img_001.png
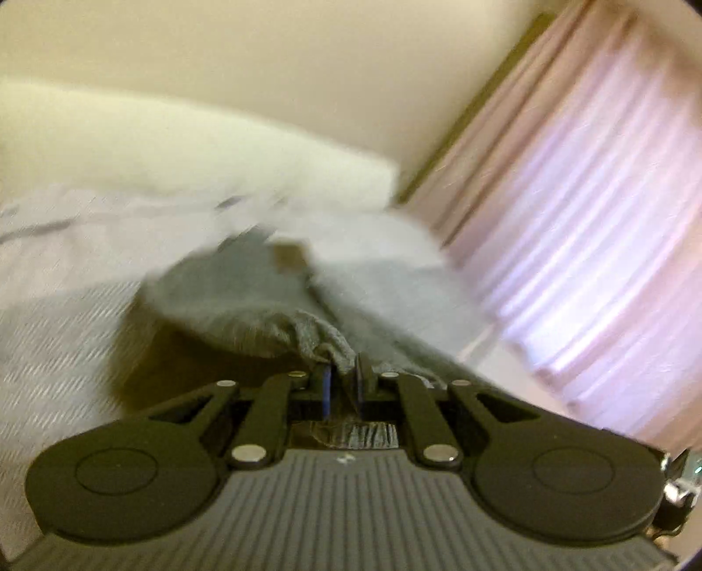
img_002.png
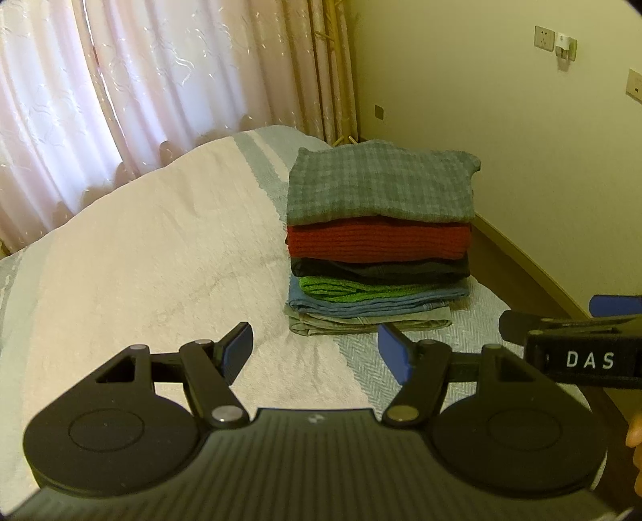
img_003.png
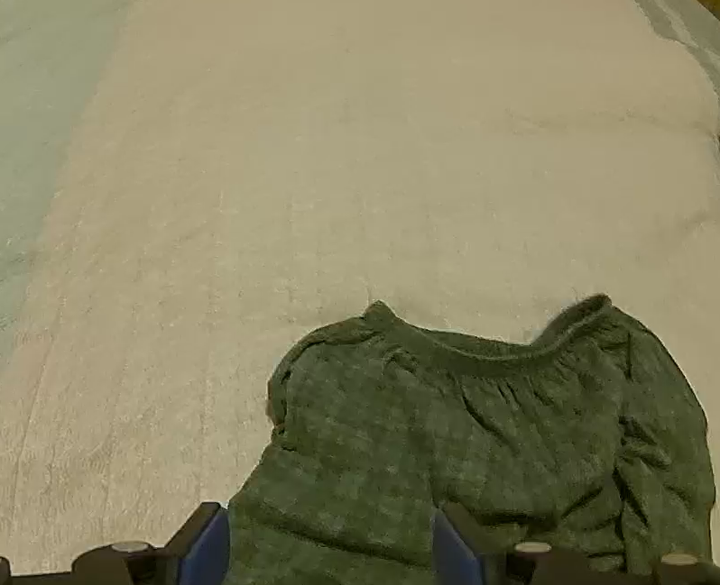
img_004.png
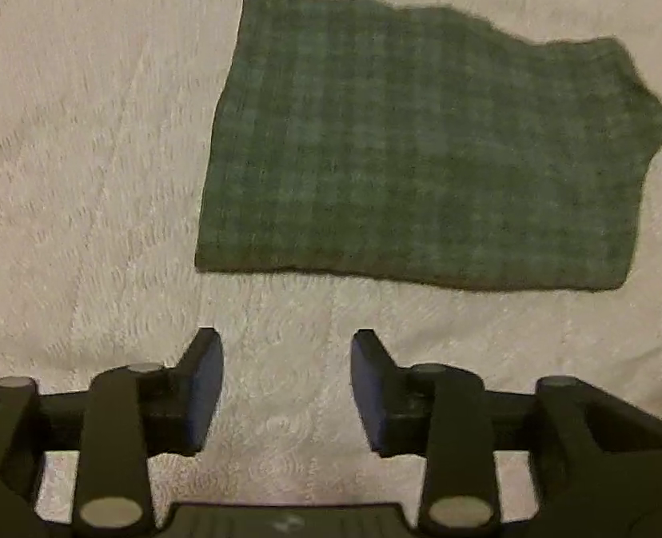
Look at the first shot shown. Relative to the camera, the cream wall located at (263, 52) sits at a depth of 59.2cm.
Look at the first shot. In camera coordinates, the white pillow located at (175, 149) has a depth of 55.1cm.
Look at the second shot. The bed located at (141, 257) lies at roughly 68.9cm from the camera.
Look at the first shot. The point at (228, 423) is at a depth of 7.6cm.
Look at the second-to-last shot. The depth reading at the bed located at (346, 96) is 75.0cm.
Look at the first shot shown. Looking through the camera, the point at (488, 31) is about 87.4cm away.
